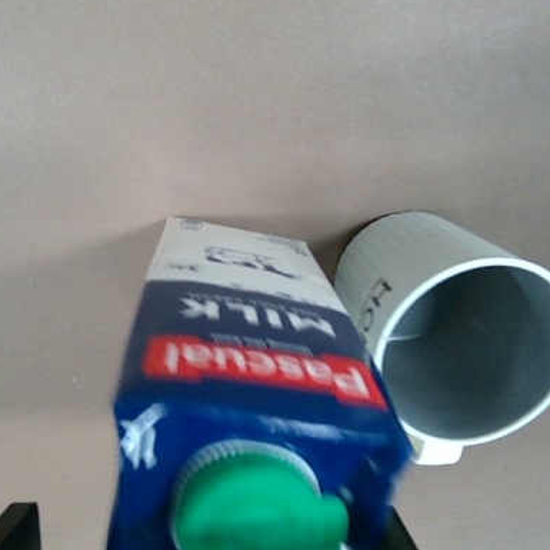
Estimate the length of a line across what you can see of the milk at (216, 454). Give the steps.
Physical size ≈ 6.1 cm
Endpoints: (118, 440), (395, 482)
Size in pixels = √((395 - 118)² + (482 - 440)²) = 280 px
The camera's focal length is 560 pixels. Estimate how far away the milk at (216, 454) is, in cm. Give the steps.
Distance from the camera = focal length · physical size / size in pixels = 560 · 6.1 / 280 = 12.2 cm
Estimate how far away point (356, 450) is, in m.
0.119
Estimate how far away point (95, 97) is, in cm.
26.4
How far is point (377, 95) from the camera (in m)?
0.267
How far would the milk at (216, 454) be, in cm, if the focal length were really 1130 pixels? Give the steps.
Distance from the camera = focal length · physical size / size in pixels = 1130 · 6.1 / 280 = 24.6 cm
